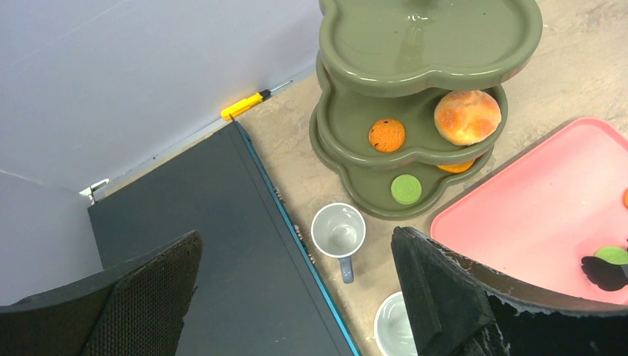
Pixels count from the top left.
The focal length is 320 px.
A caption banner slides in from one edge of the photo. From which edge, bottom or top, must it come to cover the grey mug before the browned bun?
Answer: bottom
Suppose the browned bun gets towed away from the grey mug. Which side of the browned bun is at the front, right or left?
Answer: right
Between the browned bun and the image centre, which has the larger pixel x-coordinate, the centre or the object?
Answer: the object
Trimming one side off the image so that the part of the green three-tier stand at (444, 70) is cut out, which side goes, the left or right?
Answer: right
